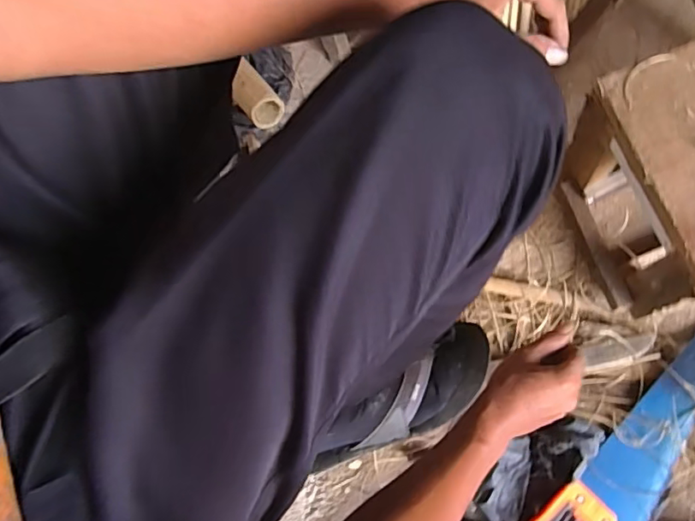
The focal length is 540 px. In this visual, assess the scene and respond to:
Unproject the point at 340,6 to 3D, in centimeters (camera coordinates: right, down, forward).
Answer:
(-0.1, -16.2, 35.7)

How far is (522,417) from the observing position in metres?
0.482

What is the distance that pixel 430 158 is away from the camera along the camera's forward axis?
0.879 feet

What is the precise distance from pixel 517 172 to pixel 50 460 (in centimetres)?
29.9

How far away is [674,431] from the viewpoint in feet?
1.876

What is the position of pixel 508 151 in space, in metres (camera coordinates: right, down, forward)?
(0.085, -0.057, 0.273)

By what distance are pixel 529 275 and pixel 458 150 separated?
1.467 feet

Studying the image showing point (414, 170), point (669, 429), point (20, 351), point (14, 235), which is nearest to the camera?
point (414, 170)

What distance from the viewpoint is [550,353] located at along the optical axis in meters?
0.516

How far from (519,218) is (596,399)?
1.399 feet

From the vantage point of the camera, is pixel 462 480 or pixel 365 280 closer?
pixel 365 280

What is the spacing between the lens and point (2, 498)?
307 mm

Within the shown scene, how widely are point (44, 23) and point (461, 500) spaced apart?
399 mm

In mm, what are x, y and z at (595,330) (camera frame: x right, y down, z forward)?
(310, 88, 629)

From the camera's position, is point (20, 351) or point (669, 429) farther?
point (669, 429)

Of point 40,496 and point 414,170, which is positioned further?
point 40,496

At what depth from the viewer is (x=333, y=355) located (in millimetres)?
303

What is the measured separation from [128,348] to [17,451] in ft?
0.278

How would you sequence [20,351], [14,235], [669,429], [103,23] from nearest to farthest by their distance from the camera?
[103,23], [20,351], [14,235], [669,429]

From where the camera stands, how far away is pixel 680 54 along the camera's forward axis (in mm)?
461

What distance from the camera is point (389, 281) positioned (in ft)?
0.948

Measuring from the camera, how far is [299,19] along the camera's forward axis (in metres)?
0.356

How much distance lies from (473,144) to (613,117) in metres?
0.283
